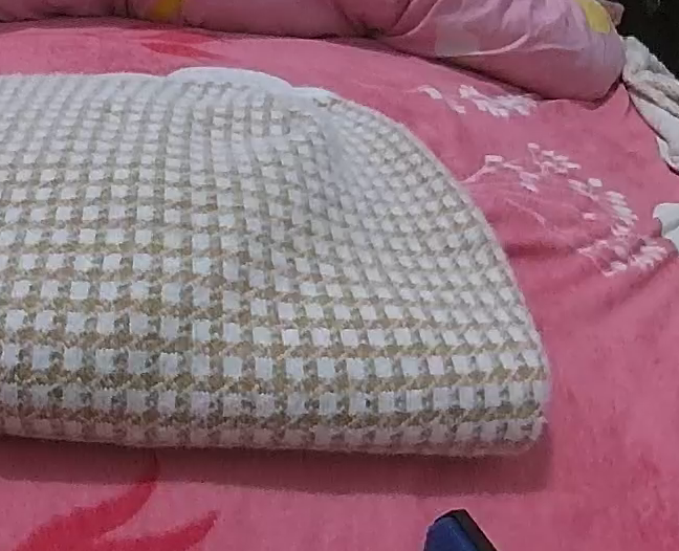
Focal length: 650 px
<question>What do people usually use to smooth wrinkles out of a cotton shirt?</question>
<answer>An iron</answer>
<question>closer to camera: pixel (x=222, y=408) or pixel (x=477, y=267)?</question>
<answer>Pixel (x=222, y=408).</answer>
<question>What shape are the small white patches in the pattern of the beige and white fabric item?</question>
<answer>Small squares</answer>
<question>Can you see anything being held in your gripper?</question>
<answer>No, nothing visible</answer>
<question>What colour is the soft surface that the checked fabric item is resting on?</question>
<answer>Pink</answer>
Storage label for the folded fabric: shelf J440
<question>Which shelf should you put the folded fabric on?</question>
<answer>J440</answer>
